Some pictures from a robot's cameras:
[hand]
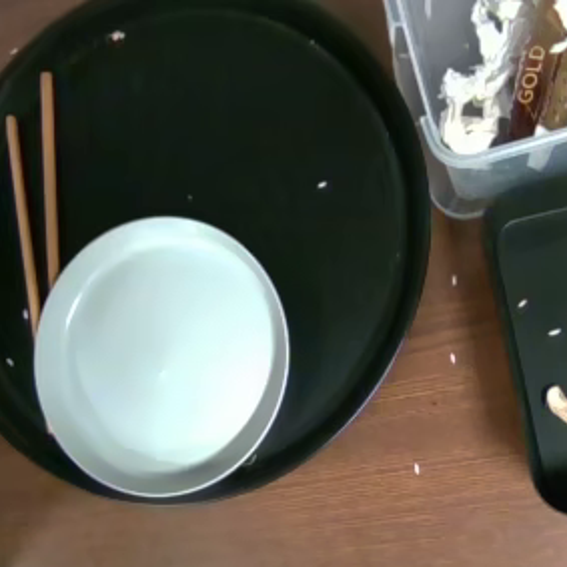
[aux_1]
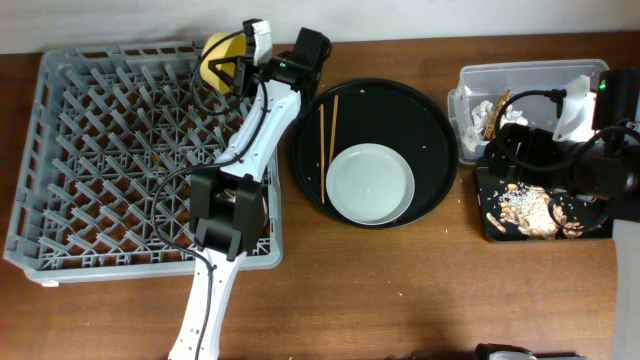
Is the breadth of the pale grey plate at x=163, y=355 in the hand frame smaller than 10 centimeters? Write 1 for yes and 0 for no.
0
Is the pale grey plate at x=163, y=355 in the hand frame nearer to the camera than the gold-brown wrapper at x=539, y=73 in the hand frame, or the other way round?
The gold-brown wrapper
